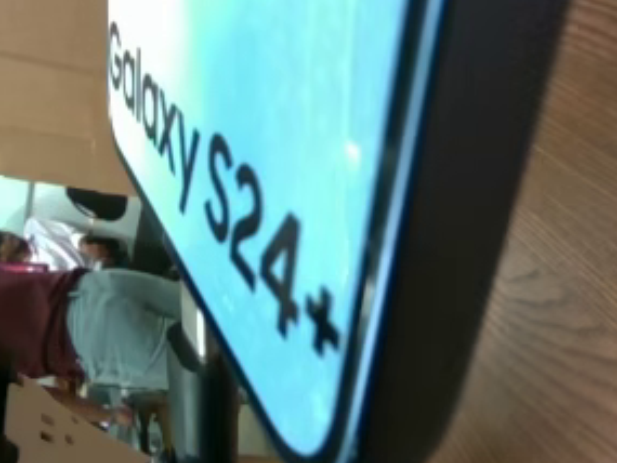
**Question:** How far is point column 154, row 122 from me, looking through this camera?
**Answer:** 71 millimeters.

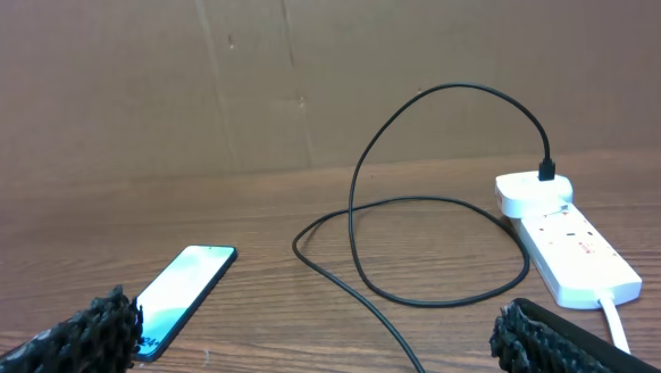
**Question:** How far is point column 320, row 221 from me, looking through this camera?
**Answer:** 489 millimeters.

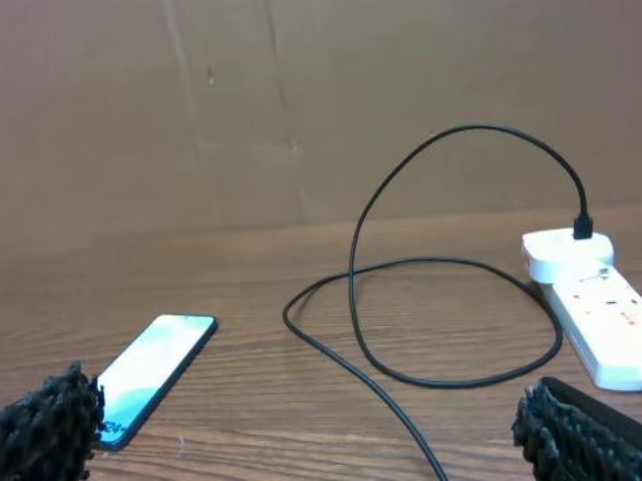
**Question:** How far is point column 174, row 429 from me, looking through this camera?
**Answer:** 336 millimeters.

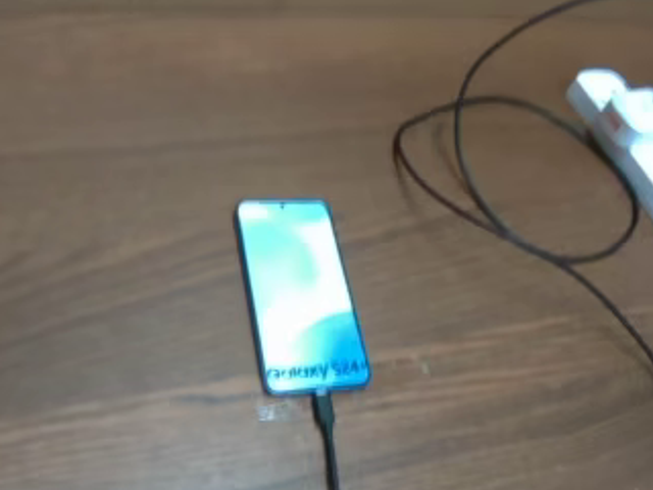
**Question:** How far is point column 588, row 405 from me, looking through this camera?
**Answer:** 502 millimeters.

